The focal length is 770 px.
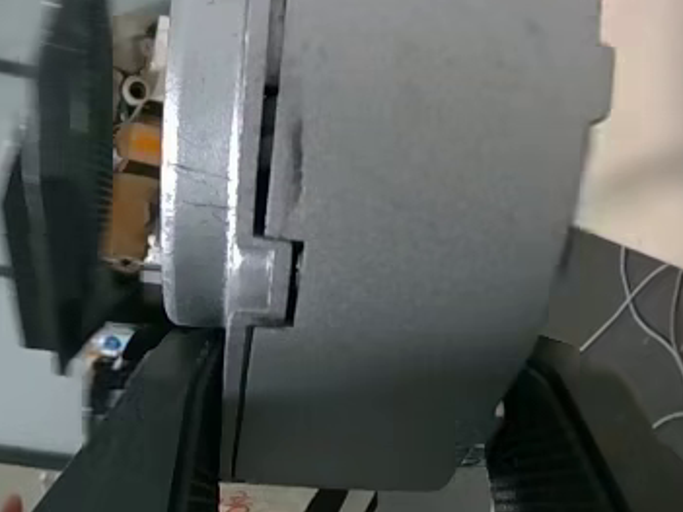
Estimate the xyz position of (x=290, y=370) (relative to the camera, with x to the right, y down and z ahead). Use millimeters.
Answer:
(-5, 11, 77)

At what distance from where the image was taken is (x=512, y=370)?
7.8cm

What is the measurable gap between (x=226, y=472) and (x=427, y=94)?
0.048 m

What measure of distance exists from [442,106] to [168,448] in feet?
0.126

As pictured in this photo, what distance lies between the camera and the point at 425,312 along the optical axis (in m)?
0.074

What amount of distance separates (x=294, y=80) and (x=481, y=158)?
0.018 meters

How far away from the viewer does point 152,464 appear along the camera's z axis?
0.065 meters

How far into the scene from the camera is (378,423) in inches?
3.20

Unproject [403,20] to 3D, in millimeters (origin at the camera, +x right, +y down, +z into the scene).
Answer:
(5, -20, 68)

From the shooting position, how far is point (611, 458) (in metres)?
0.069

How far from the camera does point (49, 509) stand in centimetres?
6.3

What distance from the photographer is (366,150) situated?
0.069m

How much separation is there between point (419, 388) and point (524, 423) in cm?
1.3

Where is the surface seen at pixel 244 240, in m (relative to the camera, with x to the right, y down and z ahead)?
(-0.009, -0.001, 0.071)

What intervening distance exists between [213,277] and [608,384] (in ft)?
0.136

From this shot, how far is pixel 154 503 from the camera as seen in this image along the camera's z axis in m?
0.061

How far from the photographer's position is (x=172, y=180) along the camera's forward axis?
7.7 centimetres
